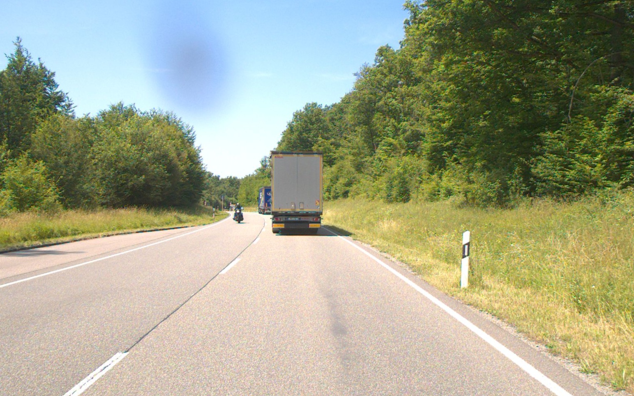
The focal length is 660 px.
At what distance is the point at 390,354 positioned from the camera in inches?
270

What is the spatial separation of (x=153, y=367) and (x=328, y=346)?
1.94m

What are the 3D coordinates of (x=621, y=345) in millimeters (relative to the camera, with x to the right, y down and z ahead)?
(3432, 1591, 7498)

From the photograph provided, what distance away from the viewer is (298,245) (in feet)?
81.9

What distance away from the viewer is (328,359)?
6.58 m

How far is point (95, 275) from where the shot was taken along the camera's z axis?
563 inches

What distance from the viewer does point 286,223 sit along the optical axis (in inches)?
1292

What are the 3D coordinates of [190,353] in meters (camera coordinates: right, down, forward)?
(-1.34, 1.56, 6.97)

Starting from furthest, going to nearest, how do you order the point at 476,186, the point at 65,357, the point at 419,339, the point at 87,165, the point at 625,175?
1. the point at 87,165
2. the point at 476,186
3. the point at 625,175
4. the point at 419,339
5. the point at 65,357

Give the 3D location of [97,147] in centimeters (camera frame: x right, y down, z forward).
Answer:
(-1734, -383, 5235)

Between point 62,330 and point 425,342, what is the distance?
4.37m

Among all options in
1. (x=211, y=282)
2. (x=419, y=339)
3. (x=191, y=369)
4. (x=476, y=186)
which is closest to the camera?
(x=191, y=369)

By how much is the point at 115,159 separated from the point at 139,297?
1706 inches

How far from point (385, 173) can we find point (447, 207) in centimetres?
2461

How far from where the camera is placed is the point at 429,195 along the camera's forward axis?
4605cm

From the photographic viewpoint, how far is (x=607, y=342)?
765 centimetres

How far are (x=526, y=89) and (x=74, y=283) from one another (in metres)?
28.1

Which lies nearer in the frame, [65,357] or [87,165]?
[65,357]

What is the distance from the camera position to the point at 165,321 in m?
8.79

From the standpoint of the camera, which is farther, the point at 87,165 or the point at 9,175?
the point at 87,165

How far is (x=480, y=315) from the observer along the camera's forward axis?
30.8ft

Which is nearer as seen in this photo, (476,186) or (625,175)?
(625,175)

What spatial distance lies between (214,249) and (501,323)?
592 inches
